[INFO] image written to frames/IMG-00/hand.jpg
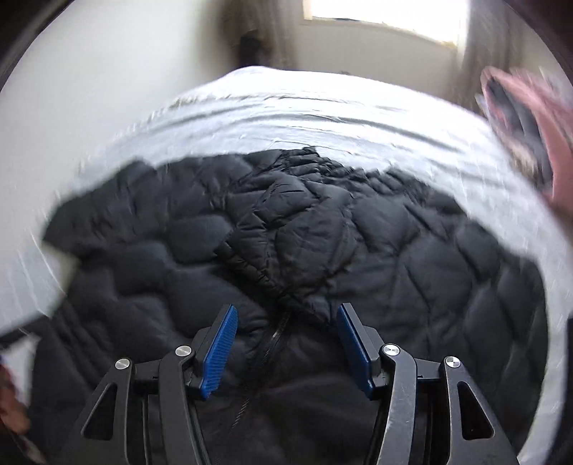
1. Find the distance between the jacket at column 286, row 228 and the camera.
16.3 cm.
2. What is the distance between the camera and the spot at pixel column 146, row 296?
14.6 cm.
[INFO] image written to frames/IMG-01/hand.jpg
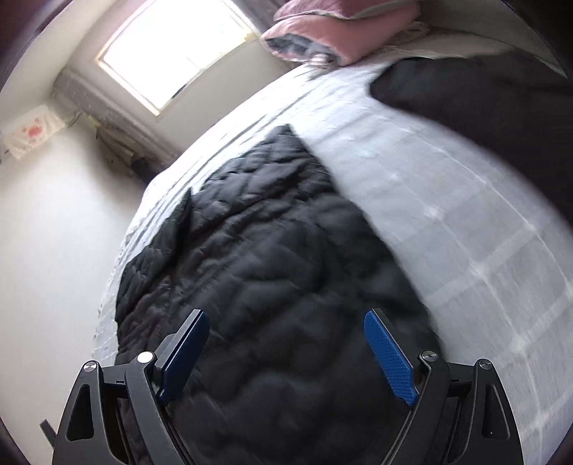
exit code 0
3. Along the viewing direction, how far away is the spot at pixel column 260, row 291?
18.7 cm.
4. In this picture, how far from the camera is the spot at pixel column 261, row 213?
28.1 cm.
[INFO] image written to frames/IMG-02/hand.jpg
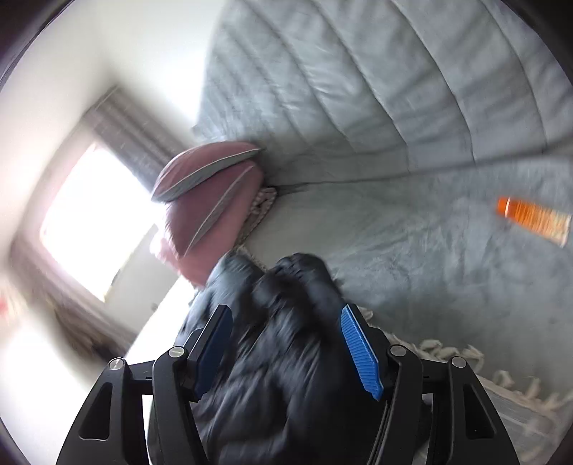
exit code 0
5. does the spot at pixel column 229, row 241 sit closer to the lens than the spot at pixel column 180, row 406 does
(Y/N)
N.
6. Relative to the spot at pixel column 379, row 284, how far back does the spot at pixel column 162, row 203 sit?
44.0 cm.
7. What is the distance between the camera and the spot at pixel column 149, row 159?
192.8 cm.
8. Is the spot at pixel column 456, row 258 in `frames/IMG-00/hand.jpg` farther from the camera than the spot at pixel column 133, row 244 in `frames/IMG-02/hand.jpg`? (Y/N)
N.
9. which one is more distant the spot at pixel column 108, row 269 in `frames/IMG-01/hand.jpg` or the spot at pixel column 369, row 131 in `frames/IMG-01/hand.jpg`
The spot at pixel column 108, row 269 in `frames/IMG-01/hand.jpg`.
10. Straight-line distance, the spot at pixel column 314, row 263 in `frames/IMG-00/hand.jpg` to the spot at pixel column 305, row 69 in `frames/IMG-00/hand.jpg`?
226.1 cm.
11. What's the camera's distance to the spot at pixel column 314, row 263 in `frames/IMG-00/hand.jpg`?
14.7 cm.
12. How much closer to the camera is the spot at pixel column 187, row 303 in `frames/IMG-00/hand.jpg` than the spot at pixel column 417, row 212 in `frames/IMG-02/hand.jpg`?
22.6 cm.
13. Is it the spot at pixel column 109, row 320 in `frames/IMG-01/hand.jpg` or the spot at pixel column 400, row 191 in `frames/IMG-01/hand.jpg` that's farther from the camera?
The spot at pixel column 109, row 320 in `frames/IMG-01/hand.jpg`.
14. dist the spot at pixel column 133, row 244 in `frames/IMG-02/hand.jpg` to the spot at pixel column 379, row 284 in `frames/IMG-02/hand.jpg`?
266.2 cm.
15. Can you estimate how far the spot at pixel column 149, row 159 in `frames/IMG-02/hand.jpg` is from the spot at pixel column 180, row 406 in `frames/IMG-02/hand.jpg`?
263.2 cm.
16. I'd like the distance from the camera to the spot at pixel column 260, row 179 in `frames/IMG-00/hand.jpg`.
20.7 cm.
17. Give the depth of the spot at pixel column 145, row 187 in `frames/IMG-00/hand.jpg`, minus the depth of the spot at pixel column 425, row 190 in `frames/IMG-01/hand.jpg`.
3.2 cm.
